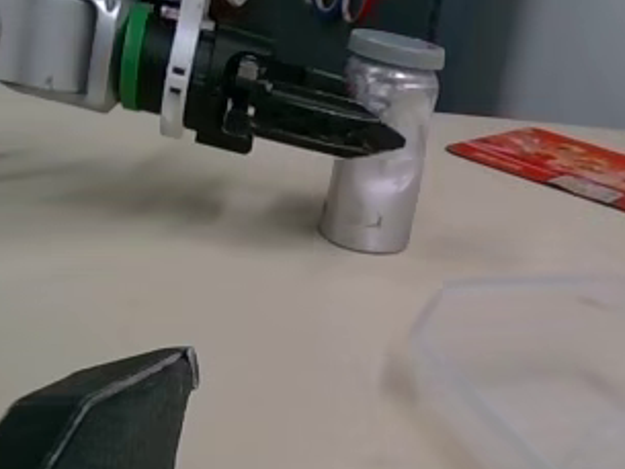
### Let me know the depth of the spot at [224, 70]. Round it. Say it as you would aloud.
forty-two centimetres

### what is distance of the spot at [72, 87] to the camera
Round it. Say it as you would aloud.
forty-three centimetres

### Estimate how far from the lens the spot at [283, 195] is. Round it. Say it as you would aloud.
fifty-two centimetres

### What's the range from the camera to the spot at [91, 91]? Round it. Say it as you would aloud.
forty-three centimetres

